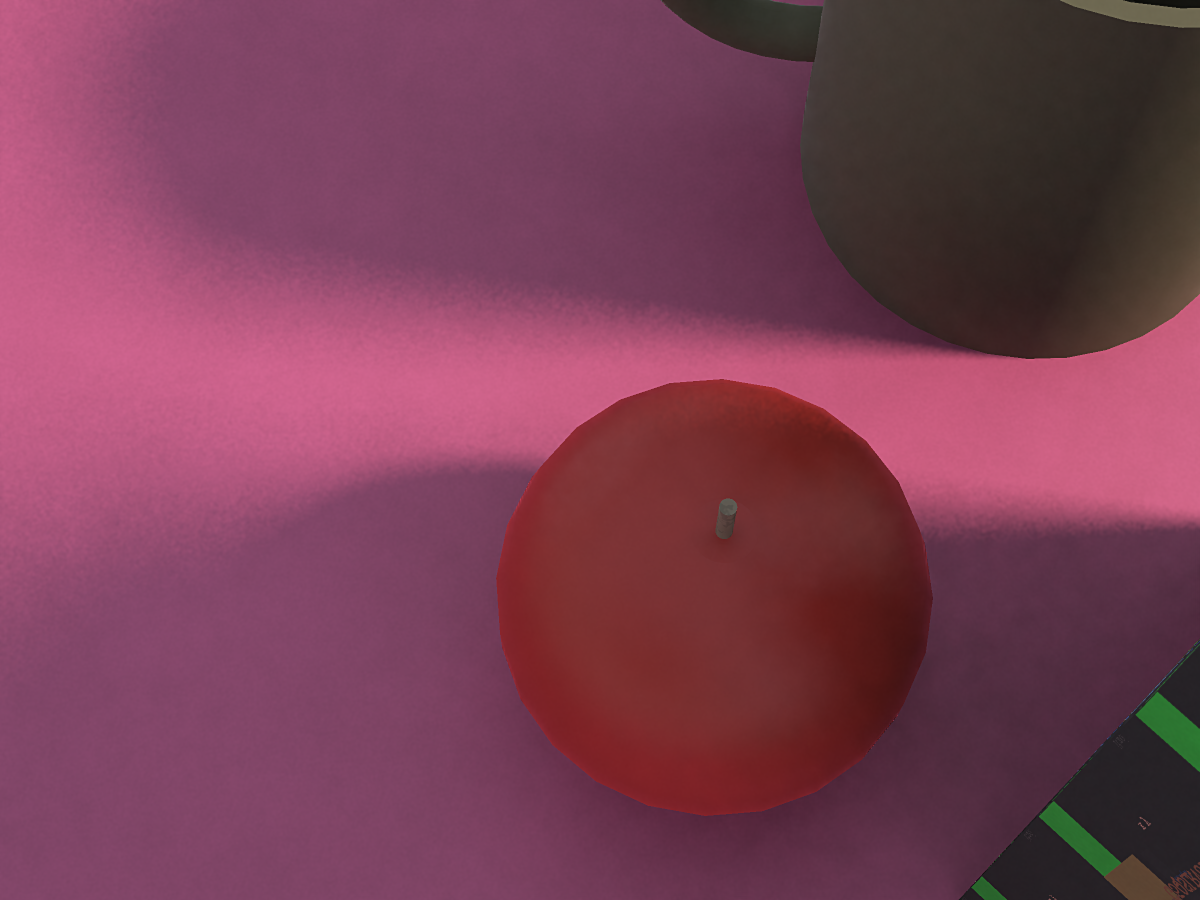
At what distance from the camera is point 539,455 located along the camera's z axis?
1.244 feet

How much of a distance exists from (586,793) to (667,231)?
106 mm

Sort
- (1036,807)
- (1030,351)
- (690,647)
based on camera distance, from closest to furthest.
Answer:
(690,647), (1036,807), (1030,351)

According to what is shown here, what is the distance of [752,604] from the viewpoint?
30.5 cm

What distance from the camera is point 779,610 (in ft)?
1.002

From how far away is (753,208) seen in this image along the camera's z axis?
0.397 meters

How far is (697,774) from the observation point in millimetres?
314

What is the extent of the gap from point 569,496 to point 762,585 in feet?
0.107

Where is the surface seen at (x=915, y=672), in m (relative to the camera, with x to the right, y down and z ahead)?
(0.048, 0.034, 0.327)

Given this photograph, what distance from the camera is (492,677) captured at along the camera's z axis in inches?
14.34

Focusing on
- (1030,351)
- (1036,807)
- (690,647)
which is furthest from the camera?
(1030,351)

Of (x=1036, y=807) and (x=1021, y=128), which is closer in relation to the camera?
(x=1021, y=128)

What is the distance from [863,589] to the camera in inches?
12.23

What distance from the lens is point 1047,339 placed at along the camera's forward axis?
378mm

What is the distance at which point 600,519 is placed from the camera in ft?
1.025

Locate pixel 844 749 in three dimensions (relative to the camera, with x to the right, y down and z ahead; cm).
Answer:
(3.6, 4.5, 31.9)

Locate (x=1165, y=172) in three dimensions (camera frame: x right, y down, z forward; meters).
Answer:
(0.085, -0.042, 0.322)

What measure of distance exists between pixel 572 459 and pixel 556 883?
7.5 centimetres

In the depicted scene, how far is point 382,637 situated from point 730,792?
0.253ft

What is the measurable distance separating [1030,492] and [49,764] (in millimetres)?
175

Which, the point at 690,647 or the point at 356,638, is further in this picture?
the point at 356,638

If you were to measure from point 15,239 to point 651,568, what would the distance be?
0.154 metres
